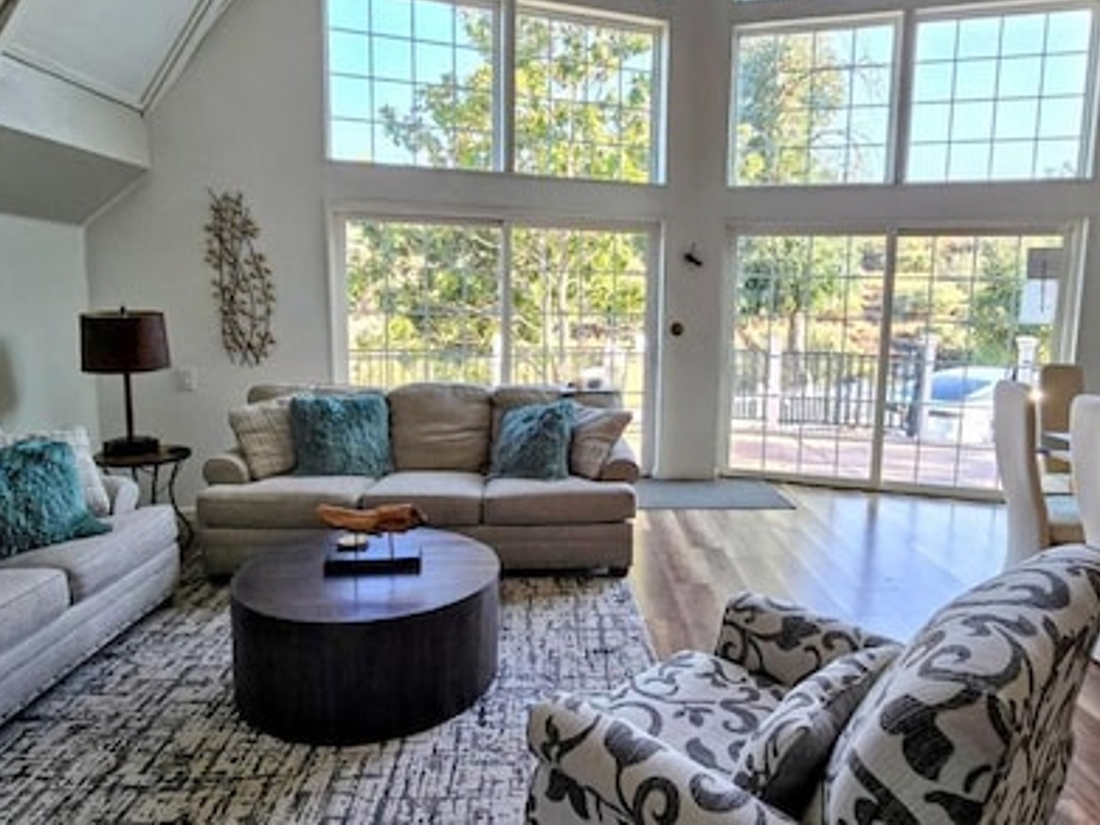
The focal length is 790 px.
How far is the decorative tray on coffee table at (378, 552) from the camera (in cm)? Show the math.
Edge pixels: (324, 556), (421, 553)
Real size ≈ 34.6 cm
Size in the image = √((421 - 324)² + (556 - 553)²) = 97 px
Distance = focal length × real size / size in the image = 790 × 34.6 / 97 = 281.8 cm
